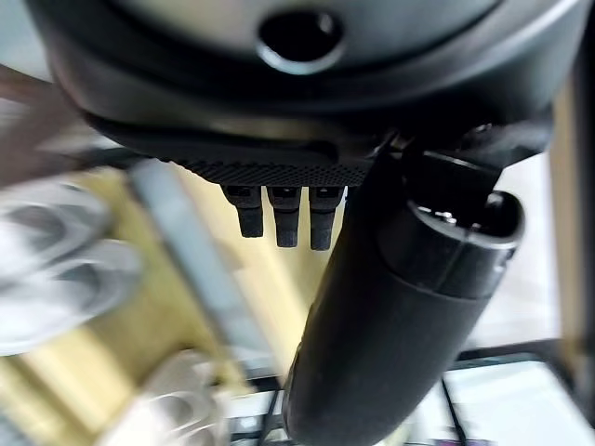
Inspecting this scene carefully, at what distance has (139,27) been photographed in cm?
4.1

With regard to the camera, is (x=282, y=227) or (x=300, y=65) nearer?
(x=300, y=65)

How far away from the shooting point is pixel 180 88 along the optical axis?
0.05 meters

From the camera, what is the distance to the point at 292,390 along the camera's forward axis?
92 millimetres

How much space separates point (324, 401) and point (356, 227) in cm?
5.4

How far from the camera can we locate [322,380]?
0.08 m

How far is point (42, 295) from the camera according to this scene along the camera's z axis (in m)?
0.36

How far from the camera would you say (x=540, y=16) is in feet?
0.13

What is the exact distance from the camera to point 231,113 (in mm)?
52

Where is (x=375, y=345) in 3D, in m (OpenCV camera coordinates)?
(0.015, 0.026, 0.067)

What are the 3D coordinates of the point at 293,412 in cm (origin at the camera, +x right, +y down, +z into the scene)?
(-0.6, 5.8, 9.2)

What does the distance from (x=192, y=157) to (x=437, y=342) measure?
7.0cm

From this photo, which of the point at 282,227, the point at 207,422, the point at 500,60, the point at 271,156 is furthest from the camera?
the point at 207,422

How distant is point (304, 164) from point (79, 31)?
4.4 centimetres

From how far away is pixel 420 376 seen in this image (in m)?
0.07

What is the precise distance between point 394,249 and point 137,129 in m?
0.06

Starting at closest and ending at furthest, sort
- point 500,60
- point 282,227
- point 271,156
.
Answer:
point 500,60 < point 271,156 < point 282,227

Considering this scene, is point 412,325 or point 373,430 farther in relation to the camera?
point 373,430

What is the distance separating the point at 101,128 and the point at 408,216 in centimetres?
6.5

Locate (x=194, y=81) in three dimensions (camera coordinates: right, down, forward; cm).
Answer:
(-1.9, -2.5, 4.7)

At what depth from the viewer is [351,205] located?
0.07 meters

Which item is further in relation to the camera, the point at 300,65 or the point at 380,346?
the point at 380,346

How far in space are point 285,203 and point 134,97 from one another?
0.348 ft
